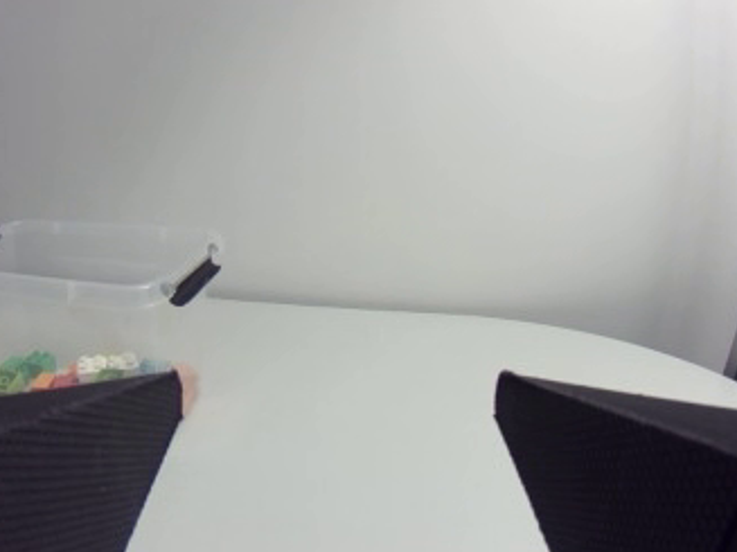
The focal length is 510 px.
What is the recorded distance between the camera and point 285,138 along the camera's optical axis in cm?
73.8

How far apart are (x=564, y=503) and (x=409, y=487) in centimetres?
37.0

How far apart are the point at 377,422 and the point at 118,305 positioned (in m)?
0.288

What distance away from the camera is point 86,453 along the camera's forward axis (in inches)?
2.51

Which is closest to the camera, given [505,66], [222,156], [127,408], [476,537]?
[127,408]

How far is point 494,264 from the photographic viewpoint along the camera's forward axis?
2.613ft

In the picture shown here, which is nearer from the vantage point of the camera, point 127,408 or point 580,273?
point 127,408

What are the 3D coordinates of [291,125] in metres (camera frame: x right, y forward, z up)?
(-0.113, 0.731, 0.223)

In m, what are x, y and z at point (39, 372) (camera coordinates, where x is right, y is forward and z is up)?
(-0.292, 0.385, -0.090)

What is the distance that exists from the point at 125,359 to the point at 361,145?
48.7cm

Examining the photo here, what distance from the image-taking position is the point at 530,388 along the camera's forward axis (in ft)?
0.294

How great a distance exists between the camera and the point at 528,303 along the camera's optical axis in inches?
32.11

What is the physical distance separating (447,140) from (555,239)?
0.236 meters

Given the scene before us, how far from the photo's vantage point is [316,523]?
1.206ft

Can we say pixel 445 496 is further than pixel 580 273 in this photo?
No

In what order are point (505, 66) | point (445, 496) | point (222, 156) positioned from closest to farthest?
point (445, 496) < point (505, 66) < point (222, 156)

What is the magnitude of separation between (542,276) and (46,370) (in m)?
0.706

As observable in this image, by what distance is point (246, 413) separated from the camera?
51.0 cm

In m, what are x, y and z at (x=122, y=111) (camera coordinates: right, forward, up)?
(-0.393, 0.725, 0.262)

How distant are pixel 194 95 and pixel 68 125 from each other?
242mm

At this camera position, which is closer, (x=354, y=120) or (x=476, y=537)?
(x=476, y=537)

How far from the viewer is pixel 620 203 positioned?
2.485 feet

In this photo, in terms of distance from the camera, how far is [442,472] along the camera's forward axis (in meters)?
0.438
